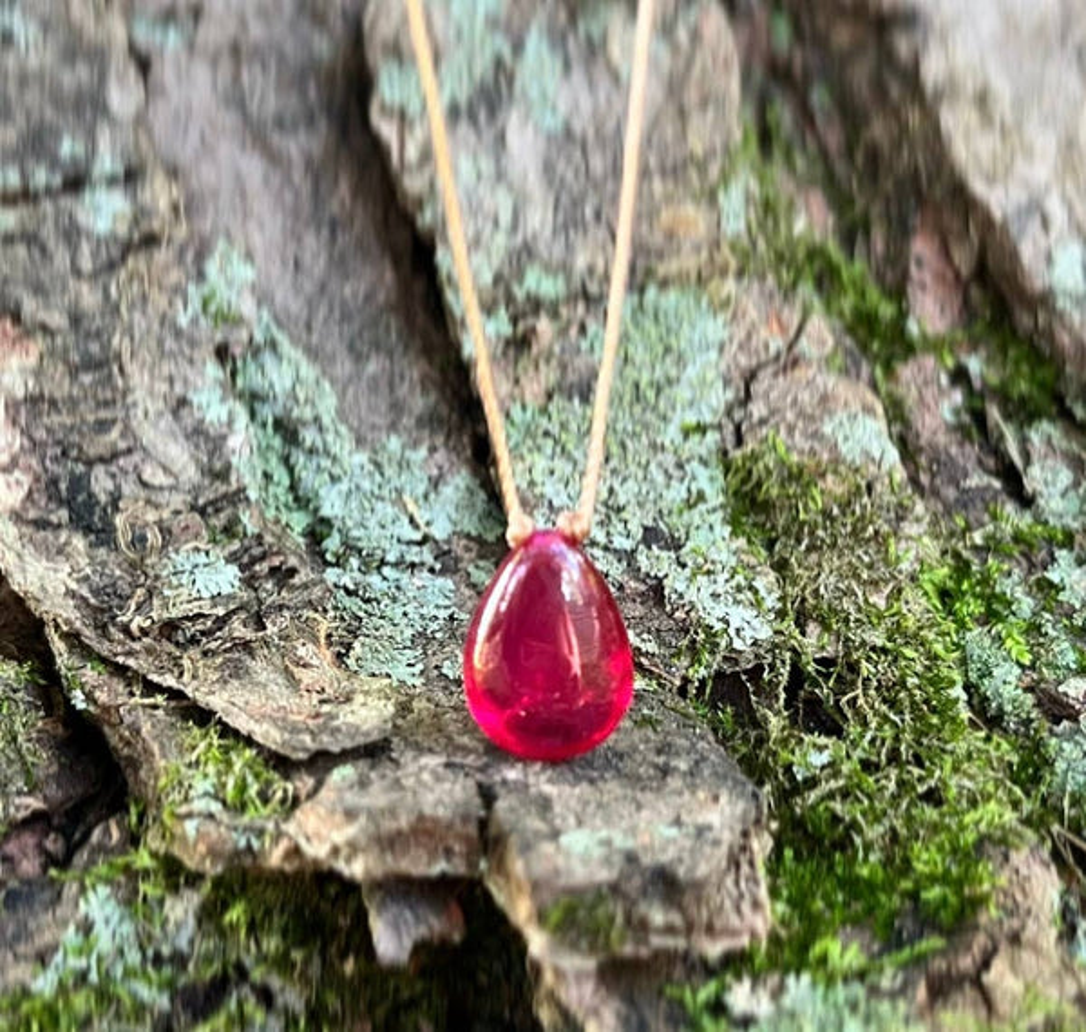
Guess how far the red teardrop gemstone at (547, 654) is from the lens. Roughly is fine. Roughly 0.10 m.
Is the point at (341, 214) or is the point at (907, 886) the farther one from the camera? The point at (341, 214).
Along the viewing direction, how far away is the point at (245, 377)? Roughly is fine. Roughly 0.11 m.
I'm wondering how far the point at (245, 377) is from the red teardrop gemstone at (547, 654). Roughly is fine. Roughly 0.03 m.
